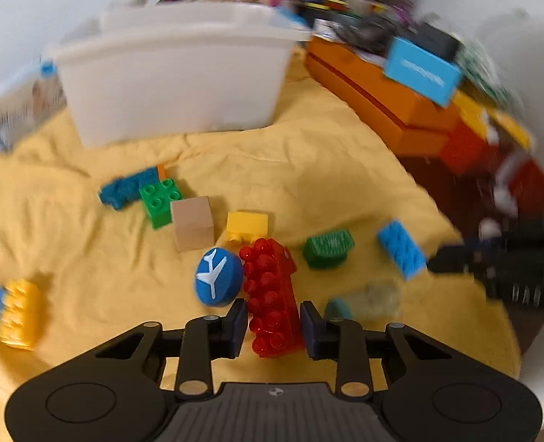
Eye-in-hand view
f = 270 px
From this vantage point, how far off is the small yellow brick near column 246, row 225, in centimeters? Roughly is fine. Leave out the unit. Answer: 21
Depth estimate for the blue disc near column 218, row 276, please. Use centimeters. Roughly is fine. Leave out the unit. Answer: 16
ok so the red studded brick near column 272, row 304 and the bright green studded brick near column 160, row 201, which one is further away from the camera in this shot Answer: bright green studded brick
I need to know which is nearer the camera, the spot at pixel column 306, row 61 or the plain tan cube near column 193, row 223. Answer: plain tan cube near column 193, row 223
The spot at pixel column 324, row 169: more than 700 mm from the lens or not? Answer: No
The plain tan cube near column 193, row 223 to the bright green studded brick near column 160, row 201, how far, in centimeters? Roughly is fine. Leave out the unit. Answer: 4
